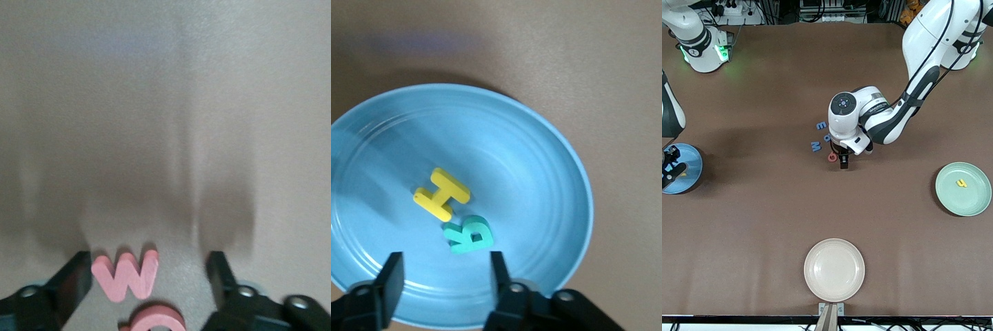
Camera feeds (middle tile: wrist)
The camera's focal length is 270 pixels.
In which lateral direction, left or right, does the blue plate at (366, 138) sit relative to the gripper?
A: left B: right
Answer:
A: left
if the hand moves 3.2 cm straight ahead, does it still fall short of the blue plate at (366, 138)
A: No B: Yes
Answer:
A: No
